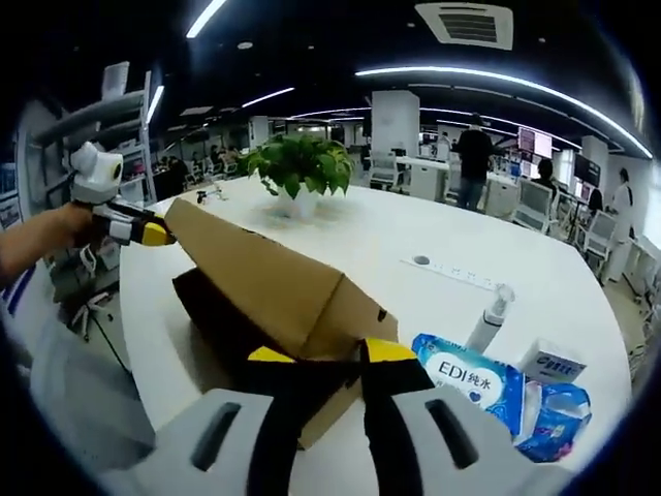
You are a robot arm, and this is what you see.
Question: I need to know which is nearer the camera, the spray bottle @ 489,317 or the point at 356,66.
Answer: the spray bottle @ 489,317

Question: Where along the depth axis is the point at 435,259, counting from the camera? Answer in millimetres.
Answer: approx. 485 mm

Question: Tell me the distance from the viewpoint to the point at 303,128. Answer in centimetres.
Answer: approx. 575.7 cm

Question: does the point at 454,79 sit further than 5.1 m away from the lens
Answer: no

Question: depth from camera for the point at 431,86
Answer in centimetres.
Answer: approx. 355.4 cm

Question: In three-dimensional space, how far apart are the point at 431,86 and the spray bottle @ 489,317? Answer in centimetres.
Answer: approx. 536.3 cm

